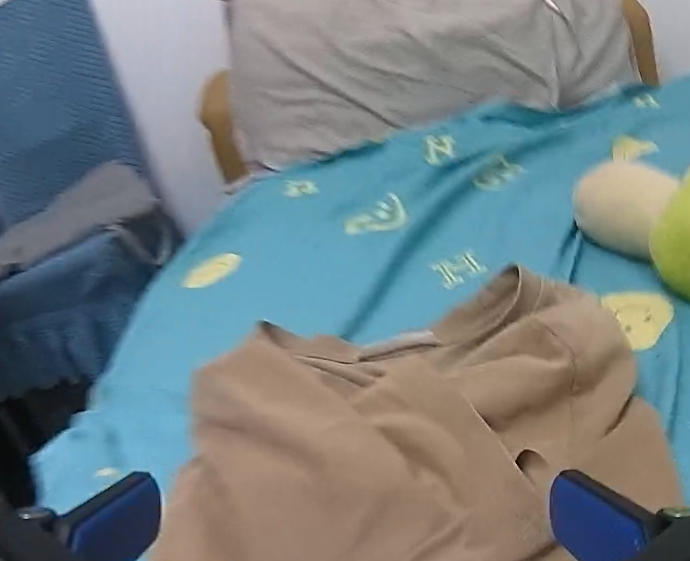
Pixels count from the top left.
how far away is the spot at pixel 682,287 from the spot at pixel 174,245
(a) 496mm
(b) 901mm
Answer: b
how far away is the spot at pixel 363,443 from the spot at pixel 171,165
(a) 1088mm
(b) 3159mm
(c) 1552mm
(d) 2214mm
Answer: a
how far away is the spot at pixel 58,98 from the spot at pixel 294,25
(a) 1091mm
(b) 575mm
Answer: b
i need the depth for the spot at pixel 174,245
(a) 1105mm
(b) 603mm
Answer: a
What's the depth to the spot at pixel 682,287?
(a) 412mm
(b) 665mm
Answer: a
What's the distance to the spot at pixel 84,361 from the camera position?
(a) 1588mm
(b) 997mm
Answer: b
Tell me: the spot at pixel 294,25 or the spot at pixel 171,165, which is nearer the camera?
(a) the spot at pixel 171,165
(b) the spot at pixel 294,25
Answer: b
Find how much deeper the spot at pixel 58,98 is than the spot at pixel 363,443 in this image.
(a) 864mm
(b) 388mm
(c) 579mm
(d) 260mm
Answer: a
